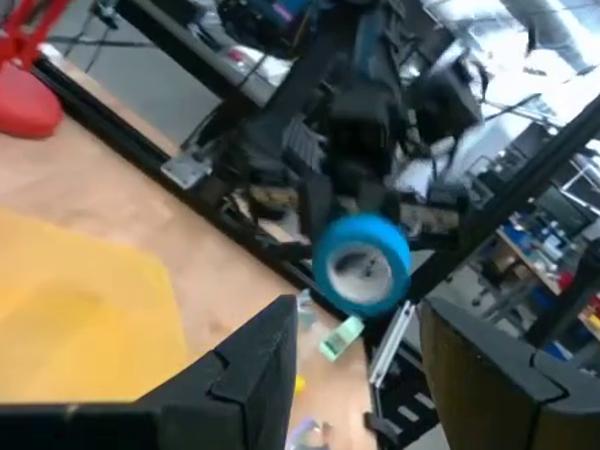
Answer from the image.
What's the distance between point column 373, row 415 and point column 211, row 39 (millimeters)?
Roughly 868 mm.
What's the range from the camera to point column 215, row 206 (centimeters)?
Roughly 70.7 cm.
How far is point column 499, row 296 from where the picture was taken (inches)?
Roughly 207.7 in.
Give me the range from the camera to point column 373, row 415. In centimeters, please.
Roughly 58.8 cm.
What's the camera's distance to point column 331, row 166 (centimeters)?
Roughly 35.7 cm.
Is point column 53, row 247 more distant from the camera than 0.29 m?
Yes.
